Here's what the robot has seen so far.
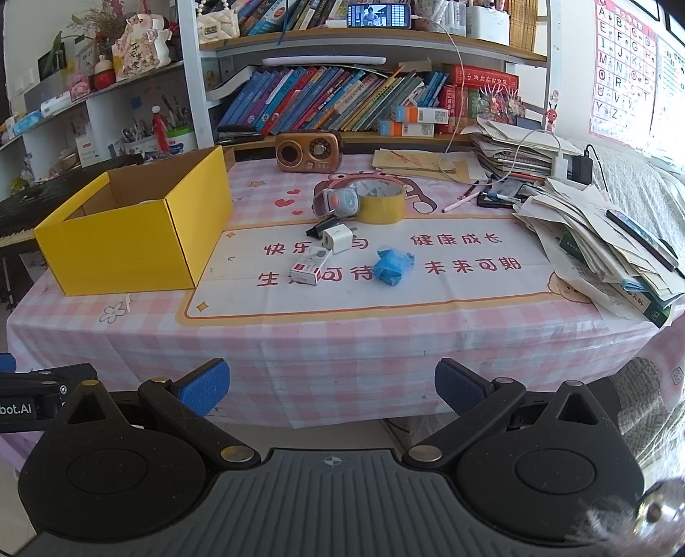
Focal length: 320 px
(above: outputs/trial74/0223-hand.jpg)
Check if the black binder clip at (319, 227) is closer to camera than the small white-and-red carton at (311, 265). No
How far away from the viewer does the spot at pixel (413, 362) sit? 12.2 in
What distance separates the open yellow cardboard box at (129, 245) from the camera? 12.1 in
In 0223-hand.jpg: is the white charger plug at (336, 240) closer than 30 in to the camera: Yes
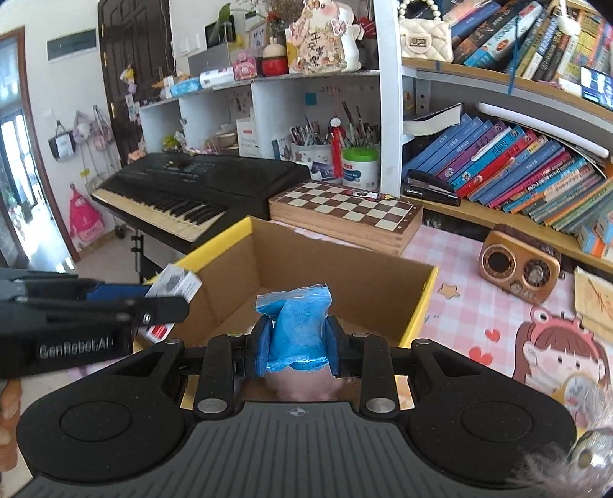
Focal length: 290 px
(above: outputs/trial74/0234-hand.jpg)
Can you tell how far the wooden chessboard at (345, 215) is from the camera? 19.6 in
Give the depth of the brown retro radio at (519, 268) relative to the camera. 12.7 in
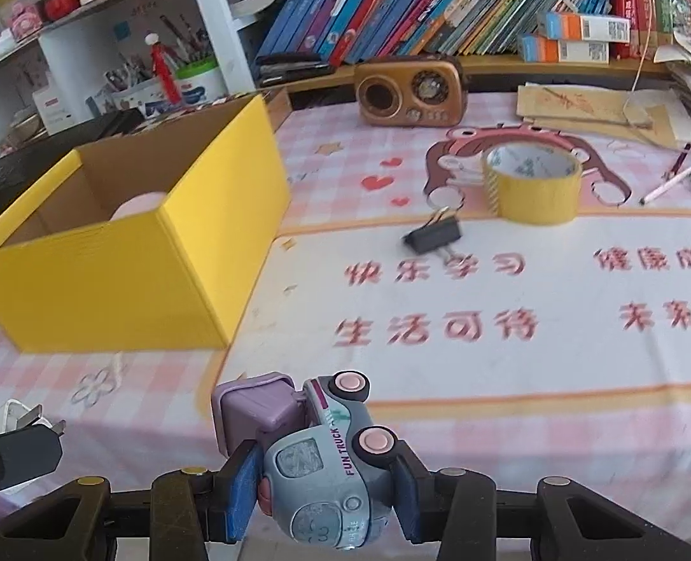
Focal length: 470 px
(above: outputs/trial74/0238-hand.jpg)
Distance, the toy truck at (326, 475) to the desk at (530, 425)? 6.5 in
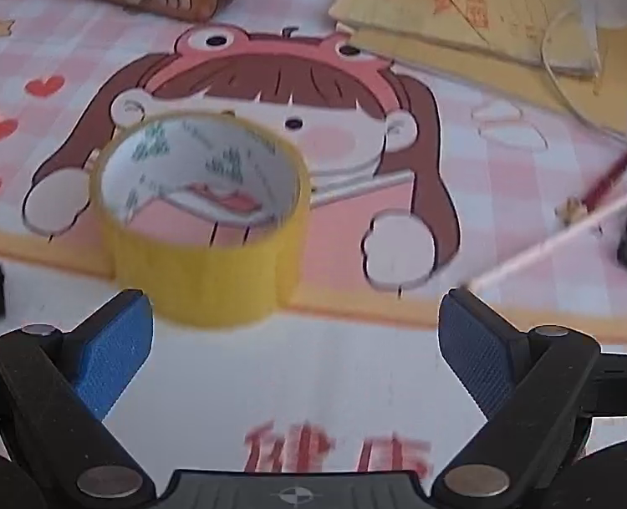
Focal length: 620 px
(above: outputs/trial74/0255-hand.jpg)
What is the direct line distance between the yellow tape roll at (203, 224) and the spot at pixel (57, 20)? 9.2 in
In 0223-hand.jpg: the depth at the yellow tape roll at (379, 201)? 17.0 in
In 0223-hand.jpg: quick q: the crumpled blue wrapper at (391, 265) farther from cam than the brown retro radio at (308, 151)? No
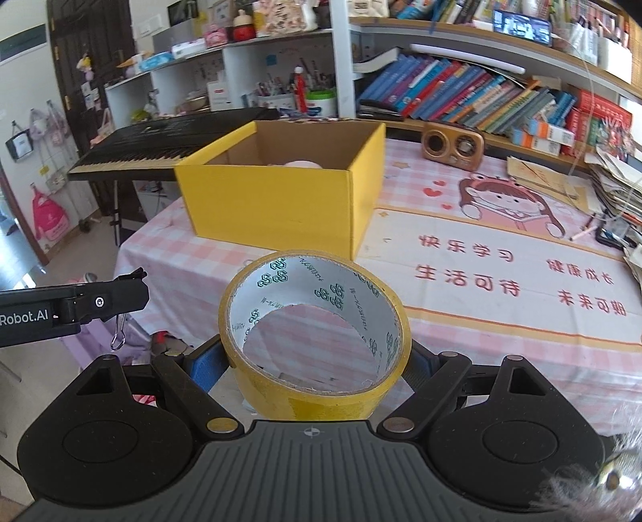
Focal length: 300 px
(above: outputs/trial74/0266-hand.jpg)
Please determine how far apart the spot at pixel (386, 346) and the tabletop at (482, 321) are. 8.0 in
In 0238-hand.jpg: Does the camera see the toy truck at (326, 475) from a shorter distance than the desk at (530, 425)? Yes
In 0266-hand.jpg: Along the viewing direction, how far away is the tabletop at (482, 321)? 10.5 in
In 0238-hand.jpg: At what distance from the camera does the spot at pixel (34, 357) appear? 14.5 in
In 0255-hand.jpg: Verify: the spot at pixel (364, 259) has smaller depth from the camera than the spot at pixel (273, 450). No
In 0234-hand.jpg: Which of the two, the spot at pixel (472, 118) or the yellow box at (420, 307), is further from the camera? The spot at pixel (472, 118)
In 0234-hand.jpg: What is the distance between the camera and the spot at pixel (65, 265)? 75.5 in
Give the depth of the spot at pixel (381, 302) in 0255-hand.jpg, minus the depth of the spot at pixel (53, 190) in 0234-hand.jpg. -54.4 in
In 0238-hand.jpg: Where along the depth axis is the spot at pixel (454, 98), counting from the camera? 20.9 in
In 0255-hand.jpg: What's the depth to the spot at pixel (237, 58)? 14.3 in
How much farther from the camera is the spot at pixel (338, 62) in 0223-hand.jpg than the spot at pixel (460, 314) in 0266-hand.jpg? 15.2 in
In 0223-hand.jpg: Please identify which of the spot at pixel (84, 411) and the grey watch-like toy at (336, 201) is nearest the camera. The spot at pixel (84, 411)
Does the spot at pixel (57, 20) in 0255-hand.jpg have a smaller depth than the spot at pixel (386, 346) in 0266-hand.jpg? No
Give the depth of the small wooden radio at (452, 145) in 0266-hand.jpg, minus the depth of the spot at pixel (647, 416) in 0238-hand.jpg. 12.0 in
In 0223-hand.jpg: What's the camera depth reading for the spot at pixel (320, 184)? 23.0 in
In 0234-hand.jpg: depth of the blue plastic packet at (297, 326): 5.0 in
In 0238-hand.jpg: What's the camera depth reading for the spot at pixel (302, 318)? 13.3 in
